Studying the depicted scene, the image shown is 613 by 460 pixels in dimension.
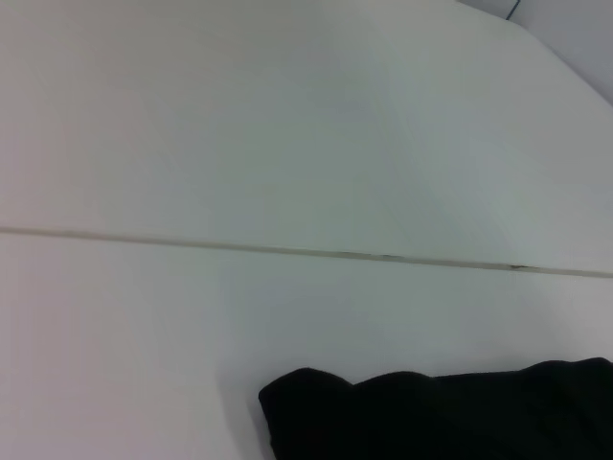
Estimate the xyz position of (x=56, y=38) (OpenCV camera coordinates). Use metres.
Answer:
(-0.149, -0.120, 0.362)

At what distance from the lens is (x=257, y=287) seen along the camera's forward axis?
0.278m

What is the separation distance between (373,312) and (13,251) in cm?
16.8

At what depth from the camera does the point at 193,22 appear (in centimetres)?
46.0

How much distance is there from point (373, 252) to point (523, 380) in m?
0.103

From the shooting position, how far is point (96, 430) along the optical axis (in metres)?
0.199

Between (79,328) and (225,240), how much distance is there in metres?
0.089

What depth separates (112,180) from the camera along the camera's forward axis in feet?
0.946

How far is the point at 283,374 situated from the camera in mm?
249

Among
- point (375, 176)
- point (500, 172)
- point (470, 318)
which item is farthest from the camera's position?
point (500, 172)

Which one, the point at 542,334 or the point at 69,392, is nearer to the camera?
the point at 69,392

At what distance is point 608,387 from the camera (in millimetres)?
310

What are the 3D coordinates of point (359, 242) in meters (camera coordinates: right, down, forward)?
(0.035, 0.006, 0.338)

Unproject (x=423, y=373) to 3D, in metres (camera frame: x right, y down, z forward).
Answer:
(0.060, 0.068, 0.284)

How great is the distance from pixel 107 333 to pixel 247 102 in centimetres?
22.0

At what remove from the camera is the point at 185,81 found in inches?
15.22

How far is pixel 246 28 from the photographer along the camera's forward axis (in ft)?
1.620

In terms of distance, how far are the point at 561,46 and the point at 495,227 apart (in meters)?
0.623

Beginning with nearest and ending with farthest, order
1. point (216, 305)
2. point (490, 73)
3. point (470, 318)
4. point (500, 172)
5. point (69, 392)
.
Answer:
point (69, 392), point (216, 305), point (470, 318), point (500, 172), point (490, 73)

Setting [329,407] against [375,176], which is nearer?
[329,407]

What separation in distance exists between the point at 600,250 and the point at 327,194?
9.91 inches

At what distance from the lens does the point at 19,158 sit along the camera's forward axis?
10.73 inches

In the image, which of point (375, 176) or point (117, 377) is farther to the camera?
point (375, 176)
